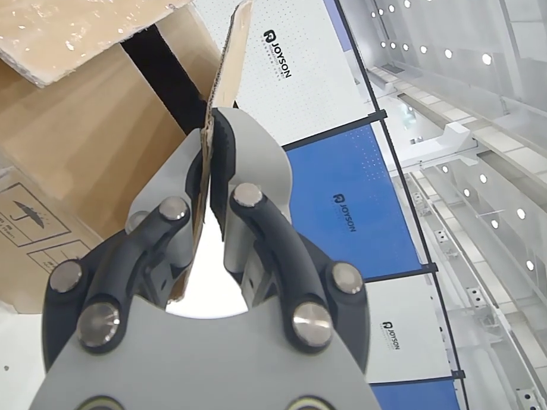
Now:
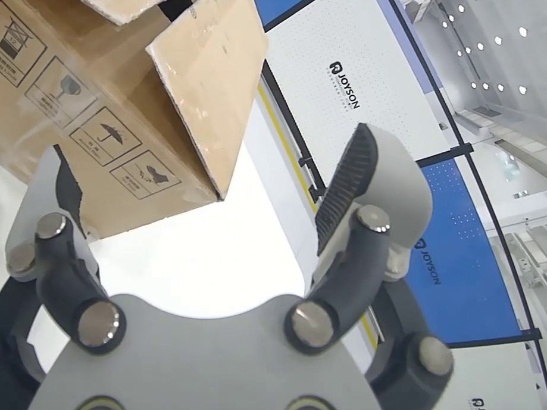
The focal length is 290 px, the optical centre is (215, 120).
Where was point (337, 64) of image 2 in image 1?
[271, 32]
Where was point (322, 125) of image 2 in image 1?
[254, 90]
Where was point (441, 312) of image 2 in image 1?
[355, 246]
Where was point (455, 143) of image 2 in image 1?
[371, 104]
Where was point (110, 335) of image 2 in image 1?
on the gripper
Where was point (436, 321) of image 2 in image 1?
[351, 254]
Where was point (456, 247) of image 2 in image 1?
[368, 193]
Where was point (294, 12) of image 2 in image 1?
out of view
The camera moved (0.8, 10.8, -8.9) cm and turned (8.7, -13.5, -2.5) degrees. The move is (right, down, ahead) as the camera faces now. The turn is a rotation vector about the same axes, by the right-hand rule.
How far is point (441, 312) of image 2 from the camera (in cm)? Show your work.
Match in image 1: (355, 246)
Lens distortion: too large to triangulate
Depth by eye: about 217.5 cm
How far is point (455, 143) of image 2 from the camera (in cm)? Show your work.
Match in image 1: (371, 104)
Lens distortion: too large to triangulate
Depth by eye: about 200.7 cm
